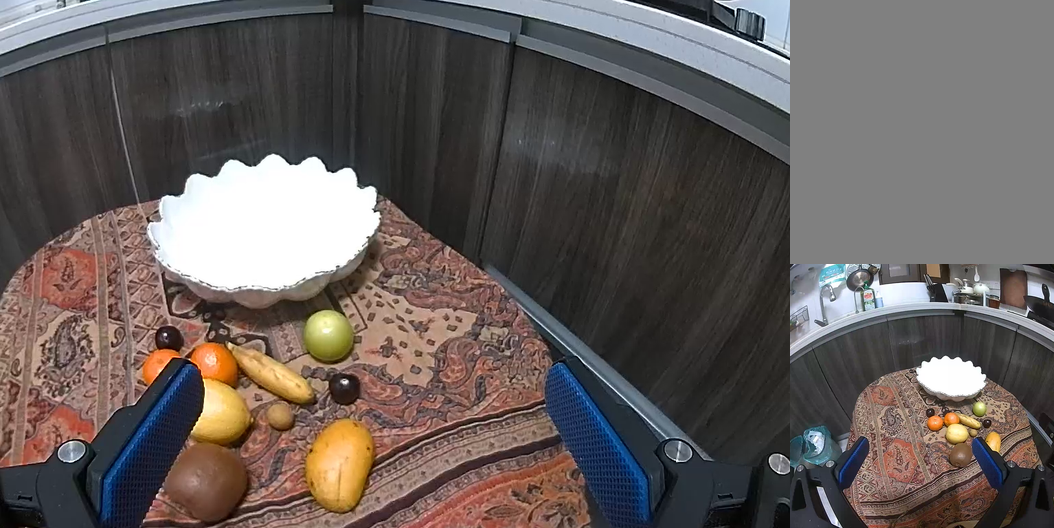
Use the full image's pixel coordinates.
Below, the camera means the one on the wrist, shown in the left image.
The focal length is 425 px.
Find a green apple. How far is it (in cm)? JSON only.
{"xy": [328, 334], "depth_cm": 38.2}
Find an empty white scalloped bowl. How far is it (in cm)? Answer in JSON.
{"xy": [265, 237], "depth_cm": 55.0}
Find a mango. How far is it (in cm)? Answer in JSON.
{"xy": [339, 463], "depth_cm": 27.8}
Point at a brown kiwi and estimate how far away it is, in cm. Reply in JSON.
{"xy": [205, 481], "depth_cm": 24.3}
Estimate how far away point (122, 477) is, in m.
0.06
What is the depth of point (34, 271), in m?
0.46
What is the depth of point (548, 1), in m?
0.36
